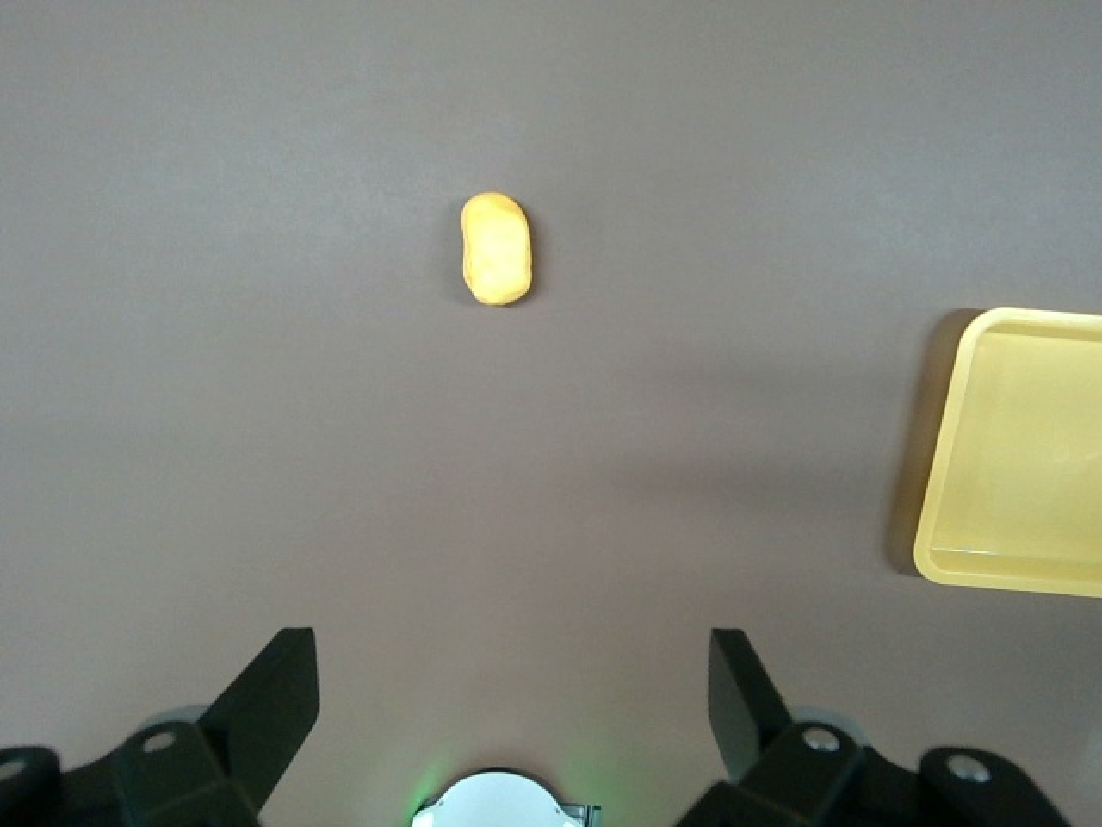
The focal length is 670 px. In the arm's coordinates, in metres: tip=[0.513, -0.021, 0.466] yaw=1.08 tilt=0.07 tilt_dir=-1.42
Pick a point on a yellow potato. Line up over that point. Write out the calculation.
Yellow potato: at (495, 224)
Going straight down, the gripper lands at: (572, 424)
Gap right in the image ≈ -0.059 m
Gap up in the image ≈ 0.172 m
Image right, in the arm's axes = (cos(yaw), sin(yaw)) = (cos(1.08), sin(1.08)) = (0.471, 0.882)
Image up, in the arm's axes = (-sin(yaw), cos(yaw)) = (-0.882, 0.471)
Move = gap right × image right + gap up × image up = -0.059 × (0.471, 0.882) + 0.172 × (-0.882, 0.471) = (-0.179, 0.029) m
New position = tip + move = (0.513, -0.021) + (-0.179, 0.029) = (0.334, 0.008) m
Length of the move = √((-0.179)² + 0.029²) = 0.181 m
Lined up already (within 0.02 m)? 0.181 ≥ 0.02, so no
